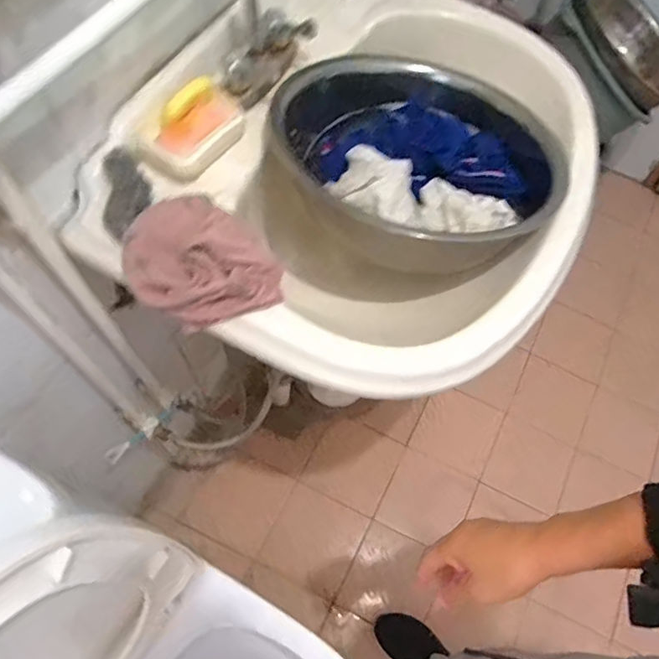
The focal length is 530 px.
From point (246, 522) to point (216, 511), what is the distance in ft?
0.253

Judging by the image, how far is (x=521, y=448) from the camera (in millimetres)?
1354

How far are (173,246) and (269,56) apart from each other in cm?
33.5

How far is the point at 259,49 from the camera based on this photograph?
728mm

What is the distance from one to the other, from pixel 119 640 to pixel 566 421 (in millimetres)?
1161

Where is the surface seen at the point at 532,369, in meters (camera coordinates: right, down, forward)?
(0.586, 0.115, 1.454)

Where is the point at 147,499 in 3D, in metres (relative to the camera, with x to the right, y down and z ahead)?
(-0.412, 0.394, 1.235)

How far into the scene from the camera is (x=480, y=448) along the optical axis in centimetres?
135.7

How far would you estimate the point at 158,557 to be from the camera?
2.237ft

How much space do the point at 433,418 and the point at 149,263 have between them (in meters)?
1.019

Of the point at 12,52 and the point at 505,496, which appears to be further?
the point at 505,496

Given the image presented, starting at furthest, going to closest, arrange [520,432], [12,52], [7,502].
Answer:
[520,432], [7,502], [12,52]

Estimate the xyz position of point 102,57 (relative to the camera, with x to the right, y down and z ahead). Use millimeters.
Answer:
(-232, -282, 596)

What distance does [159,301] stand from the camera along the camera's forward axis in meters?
0.551

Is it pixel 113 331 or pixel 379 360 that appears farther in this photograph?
pixel 113 331

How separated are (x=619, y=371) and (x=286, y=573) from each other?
1.014 meters

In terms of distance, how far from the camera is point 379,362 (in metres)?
0.564

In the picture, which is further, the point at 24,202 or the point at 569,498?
the point at 569,498

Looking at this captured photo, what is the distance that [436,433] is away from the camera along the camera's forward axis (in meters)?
1.385

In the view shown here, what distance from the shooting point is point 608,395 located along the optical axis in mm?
1372

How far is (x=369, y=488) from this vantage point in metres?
1.315

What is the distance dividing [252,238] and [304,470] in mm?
765

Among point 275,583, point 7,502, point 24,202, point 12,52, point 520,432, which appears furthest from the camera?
point 520,432
